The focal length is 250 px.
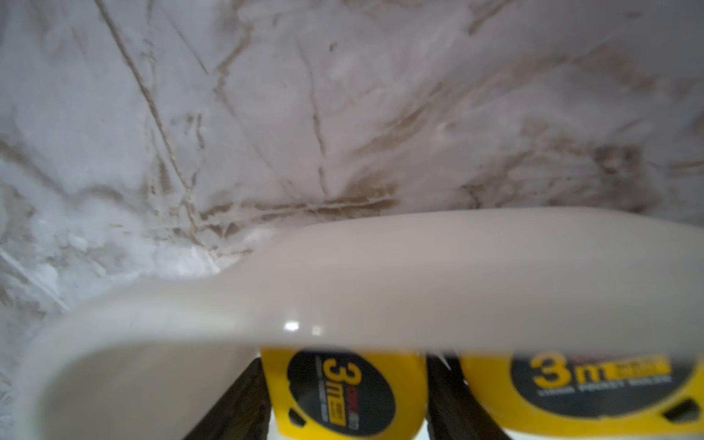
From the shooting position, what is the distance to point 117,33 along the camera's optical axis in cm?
8.3

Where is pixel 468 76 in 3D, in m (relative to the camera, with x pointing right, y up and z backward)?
(0.033, 0.039, -0.068)

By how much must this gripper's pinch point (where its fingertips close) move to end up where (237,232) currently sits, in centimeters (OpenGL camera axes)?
(-4.4, 4.9, -0.3)

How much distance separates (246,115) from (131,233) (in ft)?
0.255

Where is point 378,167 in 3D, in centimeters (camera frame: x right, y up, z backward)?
(1.0, 1.9, -8.0)

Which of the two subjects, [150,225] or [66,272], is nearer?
[150,225]

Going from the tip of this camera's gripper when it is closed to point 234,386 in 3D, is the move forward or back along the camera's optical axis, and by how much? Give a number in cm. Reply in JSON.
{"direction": "back", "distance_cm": 2.1}

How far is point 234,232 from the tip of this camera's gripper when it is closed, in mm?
67

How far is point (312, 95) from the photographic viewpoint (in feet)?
0.254

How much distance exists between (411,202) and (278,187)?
0.047 m

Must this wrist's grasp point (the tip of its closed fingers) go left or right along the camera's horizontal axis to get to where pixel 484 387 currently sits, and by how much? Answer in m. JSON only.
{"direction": "right", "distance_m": 0.036}

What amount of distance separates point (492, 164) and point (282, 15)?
74 mm

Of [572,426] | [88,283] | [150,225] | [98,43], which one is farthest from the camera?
[88,283]

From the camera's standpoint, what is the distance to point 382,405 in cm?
7.2

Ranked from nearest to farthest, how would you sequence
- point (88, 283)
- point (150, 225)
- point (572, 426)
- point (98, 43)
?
point (572, 426) → point (98, 43) → point (150, 225) → point (88, 283)

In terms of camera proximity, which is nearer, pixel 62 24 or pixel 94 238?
pixel 62 24

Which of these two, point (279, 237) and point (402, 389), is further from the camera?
point (279, 237)

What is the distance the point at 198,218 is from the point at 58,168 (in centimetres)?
6.8

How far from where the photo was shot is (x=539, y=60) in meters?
0.064

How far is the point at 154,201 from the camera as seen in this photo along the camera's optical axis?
102mm

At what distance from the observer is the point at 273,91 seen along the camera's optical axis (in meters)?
0.079

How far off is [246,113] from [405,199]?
0.060m

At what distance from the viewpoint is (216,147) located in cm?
8.9

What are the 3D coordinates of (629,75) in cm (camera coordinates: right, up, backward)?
(7.0, 3.6, -6.1)

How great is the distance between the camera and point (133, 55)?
8.5 cm

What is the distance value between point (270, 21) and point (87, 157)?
9.4 centimetres

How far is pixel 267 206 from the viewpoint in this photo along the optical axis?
0.092 metres
